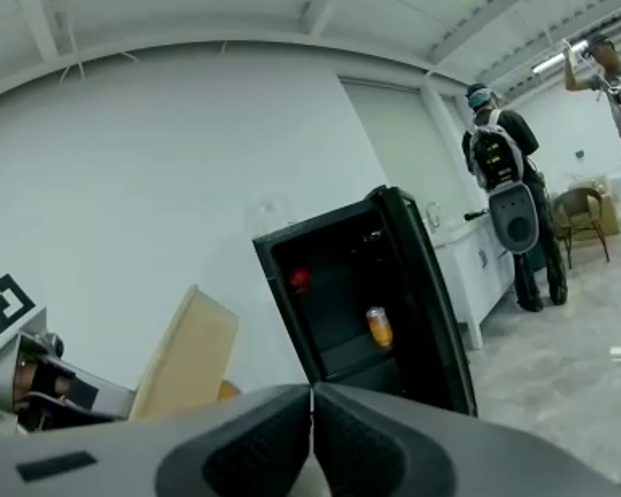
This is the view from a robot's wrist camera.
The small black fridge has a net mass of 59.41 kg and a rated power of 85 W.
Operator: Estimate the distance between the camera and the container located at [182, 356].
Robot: Relative to the camera, the container located at [182, 356] sits at a depth of 12.9 cm.
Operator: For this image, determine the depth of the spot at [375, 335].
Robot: The scene depth at the spot at [375, 335] is 74.9 cm.
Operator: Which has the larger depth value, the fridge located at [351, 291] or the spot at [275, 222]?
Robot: Between the fridge located at [351, 291] and the spot at [275, 222], the greater distance from the camera belongs to the spot at [275, 222].
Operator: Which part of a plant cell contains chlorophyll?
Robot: The chloroplast
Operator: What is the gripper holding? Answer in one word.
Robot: Nothing
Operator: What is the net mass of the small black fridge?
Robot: 59.41 kg
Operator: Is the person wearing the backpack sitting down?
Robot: No, they are standing.
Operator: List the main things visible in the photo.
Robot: Fridge, orange can, red object, two people, backpack, chair, cabinet, gripper
